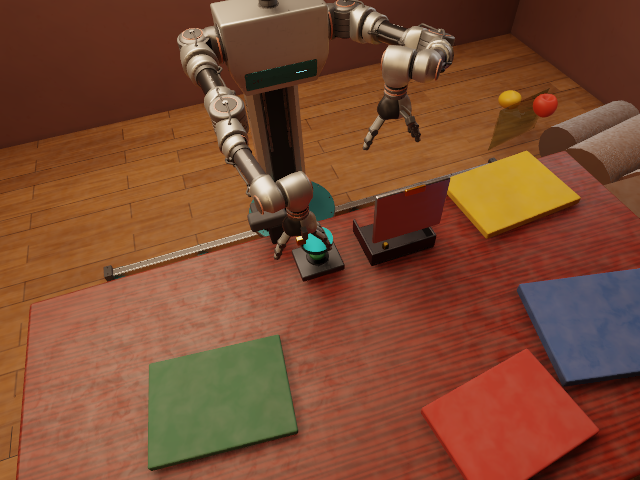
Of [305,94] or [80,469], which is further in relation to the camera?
[305,94]

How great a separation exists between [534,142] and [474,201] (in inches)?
66.02

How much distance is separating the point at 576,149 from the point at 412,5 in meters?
1.720

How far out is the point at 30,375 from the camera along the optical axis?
4.067ft

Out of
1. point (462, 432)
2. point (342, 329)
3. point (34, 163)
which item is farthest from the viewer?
point (34, 163)

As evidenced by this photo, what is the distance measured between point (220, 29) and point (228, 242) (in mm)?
1236

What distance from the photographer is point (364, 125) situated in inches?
121.64

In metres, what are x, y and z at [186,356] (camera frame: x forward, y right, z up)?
(1.229, -0.363, -0.316)

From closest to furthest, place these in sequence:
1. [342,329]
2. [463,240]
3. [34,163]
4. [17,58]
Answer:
[342,329], [463,240], [17,58], [34,163]

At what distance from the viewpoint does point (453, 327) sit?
4.191ft

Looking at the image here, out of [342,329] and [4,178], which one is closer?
[342,329]

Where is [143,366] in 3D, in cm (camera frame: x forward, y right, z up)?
(124.2, -48.5, -34.7)

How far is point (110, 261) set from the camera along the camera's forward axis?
2.429 metres

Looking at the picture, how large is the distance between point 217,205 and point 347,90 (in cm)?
140.7

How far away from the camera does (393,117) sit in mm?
1202

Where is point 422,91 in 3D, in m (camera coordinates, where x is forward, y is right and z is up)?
(3.318, 0.752, 1.089)

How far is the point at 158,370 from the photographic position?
3.958 feet

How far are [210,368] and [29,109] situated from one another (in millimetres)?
2675

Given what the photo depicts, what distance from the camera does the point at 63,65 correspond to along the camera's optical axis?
9.326 ft

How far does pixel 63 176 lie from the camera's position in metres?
2.886

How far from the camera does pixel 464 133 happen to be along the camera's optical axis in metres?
2.989

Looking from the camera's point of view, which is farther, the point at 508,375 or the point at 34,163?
the point at 34,163

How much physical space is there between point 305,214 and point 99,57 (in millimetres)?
2451
